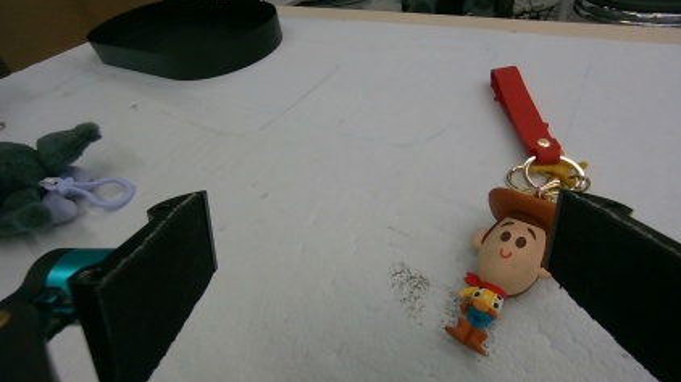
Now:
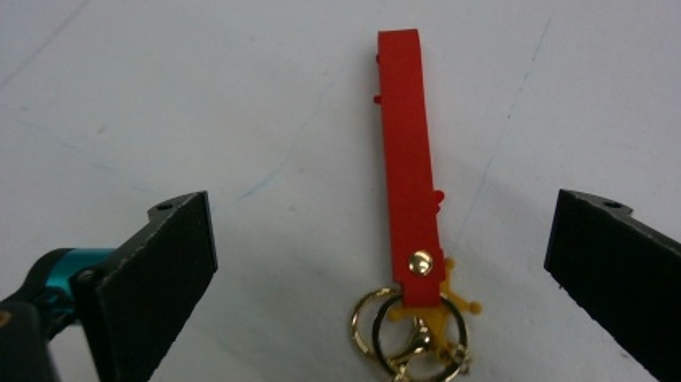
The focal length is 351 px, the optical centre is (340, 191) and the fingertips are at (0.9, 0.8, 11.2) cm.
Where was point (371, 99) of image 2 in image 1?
[491, 100]
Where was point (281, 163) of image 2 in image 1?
[446, 126]
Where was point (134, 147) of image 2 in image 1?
[361, 126]
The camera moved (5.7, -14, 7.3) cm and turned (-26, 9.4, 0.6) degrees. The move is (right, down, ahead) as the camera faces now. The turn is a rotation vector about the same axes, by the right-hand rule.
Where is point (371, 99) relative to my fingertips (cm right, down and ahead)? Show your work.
Match in image 1: (491, 100)
Lens distortion: small
Without the rotation = (491, 100) rotated by (26, -9.4, -0.6) degrees = (453, -97)
Parallax in y = -97 − 99 = -196 px
Pixels from centre = -97 − 191 = -288 px
Depth = (focal length × move down − pixels from centre × move ahead) ÷ parallax = (351 × (-14) − (-288) × 7.3) ÷ (-196) = (-4914 − (-2102.4)) ÷ (-196) = -2811.6 ÷ (-196) = 14.3 cm
Right of the camera = (x − centre x) × depth ÷ focal length = (371 − 340) × 14.3 ÷ 351 = 1.3 cm
Down from the camera = (y − centre y) × depth ÷ focal length = (99 − 191) × 14.3 ÷ 351 = -3.7 cm
From the fingertips = (right, down, depth) − fingertips = (1.3, -3.7, 14.3) − (0.9, 0.8, 11.2) = (0.4, -4.5, 3.1) cm
Between the fingers? no
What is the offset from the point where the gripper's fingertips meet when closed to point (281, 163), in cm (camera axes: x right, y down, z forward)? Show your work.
Match in image 1: (446, 126)
Lens distortion: small
Without the rotation = (446, 126) rotated by (26, -9.4, -0.6) degrees = (399, -63)
Parallax in y = -63 − 163 = -226 px
Pixels from centre = -63 − 191 = -254 px
Depth = (focal length × move down − pixels from centre × move ahead) ÷ parallax = (351 × (-14) − (-254) × 7.3) ÷ (-226) = (-4914 − (-1854.2)) ÷ (-226) = -3059.8 ÷ (-226) = 13.5 cm
Right of the camera = (x − centre x) × depth ÷ focal length = (281 − 340) × 13.5 ÷ 351 = -2.3 cm
Down from the camera = (y − centre y) × depth ÷ focal length = (163 − 191) × 13.5 ÷ 351 = -1.1 cm
From the fingertips = (right, down, depth) − fingertips = (-2.3, -1.1, 13.5) − (0.9, 0.8, 11.2) = (-3.2, -1.9, 2.3) cm
Between the fingers? no
